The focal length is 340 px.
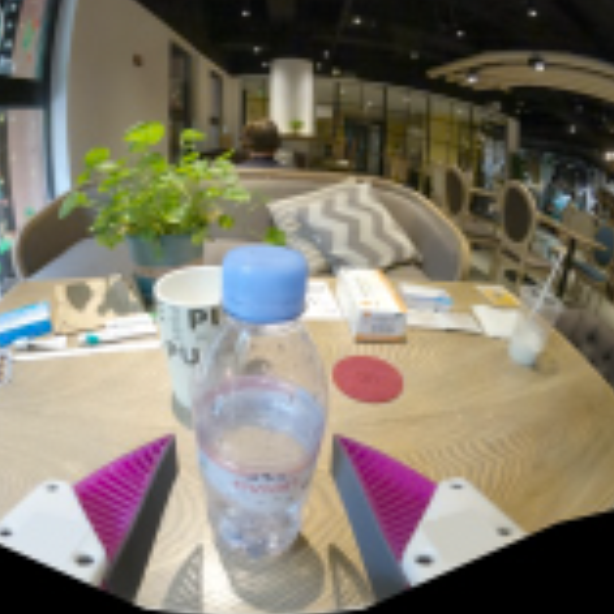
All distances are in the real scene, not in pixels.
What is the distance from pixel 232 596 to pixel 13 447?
260 millimetres

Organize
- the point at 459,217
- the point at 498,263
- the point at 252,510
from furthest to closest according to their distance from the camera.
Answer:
1. the point at 459,217
2. the point at 498,263
3. the point at 252,510

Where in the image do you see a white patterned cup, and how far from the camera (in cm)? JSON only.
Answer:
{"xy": [189, 322], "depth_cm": 27.5}

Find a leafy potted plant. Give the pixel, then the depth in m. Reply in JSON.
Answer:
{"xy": [170, 189], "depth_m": 0.455}

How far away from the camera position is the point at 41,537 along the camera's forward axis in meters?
0.05

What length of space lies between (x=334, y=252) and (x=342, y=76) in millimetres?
5125

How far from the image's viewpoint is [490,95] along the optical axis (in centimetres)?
465.9

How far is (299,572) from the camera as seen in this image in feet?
0.63

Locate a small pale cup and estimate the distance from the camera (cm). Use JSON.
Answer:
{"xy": [529, 334], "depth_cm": 44.6}

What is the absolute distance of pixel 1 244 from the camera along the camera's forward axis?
41.60 inches

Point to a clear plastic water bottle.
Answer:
(260, 424)

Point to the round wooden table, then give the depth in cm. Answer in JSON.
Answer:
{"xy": [13, 424], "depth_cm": 25.0}

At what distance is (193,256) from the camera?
0.53 metres

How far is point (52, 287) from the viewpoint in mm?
554

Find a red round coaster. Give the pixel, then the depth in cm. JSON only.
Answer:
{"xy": [369, 377], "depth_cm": 41.3}

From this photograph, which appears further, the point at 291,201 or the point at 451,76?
the point at 451,76

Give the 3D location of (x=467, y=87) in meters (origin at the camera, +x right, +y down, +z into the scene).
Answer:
(3.145, -3.965, 4.740)

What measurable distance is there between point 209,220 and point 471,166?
6782 mm

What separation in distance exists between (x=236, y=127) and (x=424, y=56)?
11.402 ft

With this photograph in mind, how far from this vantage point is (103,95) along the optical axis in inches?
62.99

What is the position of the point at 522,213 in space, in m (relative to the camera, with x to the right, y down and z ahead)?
(1.631, -0.683, 2.080)

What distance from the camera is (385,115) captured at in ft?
17.49

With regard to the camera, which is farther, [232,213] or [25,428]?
[232,213]
